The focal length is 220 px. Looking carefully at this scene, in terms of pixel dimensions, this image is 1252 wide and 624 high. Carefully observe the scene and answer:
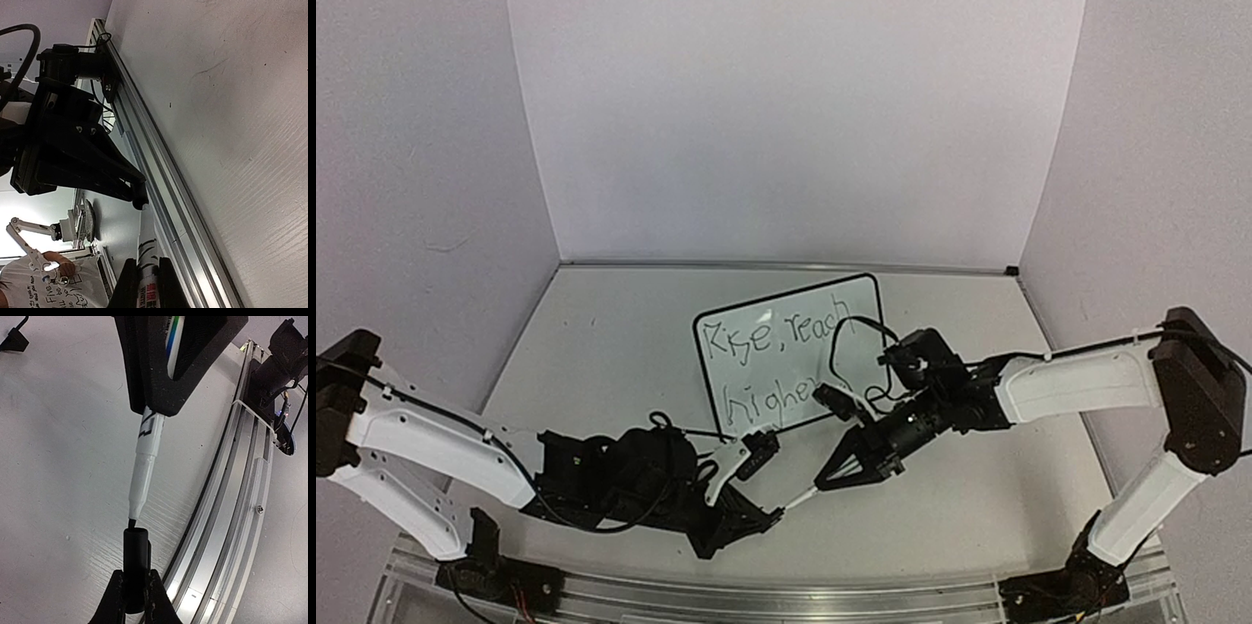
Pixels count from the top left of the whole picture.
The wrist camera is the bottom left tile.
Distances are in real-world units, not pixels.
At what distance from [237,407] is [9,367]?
33.6cm

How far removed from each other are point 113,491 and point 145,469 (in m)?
0.117

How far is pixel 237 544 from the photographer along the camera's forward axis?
22.1 cm

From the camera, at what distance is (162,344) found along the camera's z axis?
0.082m

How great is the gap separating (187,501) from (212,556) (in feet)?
0.212

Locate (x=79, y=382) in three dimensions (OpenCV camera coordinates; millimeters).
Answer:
(-87, -105, 235)

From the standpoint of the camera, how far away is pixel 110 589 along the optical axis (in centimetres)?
7.3

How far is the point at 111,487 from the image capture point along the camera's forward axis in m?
0.203

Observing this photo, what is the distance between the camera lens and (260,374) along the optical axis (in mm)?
361

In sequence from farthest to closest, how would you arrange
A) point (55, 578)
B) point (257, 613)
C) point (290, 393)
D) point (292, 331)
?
point (290, 393), point (292, 331), point (257, 613), point (55, 578)

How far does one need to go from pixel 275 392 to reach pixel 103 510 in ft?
1.227

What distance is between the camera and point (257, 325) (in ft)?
1.435

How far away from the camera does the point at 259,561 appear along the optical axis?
22.6 centimetres

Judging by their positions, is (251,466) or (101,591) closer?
(101,591)

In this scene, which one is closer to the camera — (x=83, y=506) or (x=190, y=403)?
(x=83, y=506)

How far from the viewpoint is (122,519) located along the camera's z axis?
0.640 feet

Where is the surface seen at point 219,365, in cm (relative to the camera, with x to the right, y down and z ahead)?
(13.0, -20.2, 38.1)
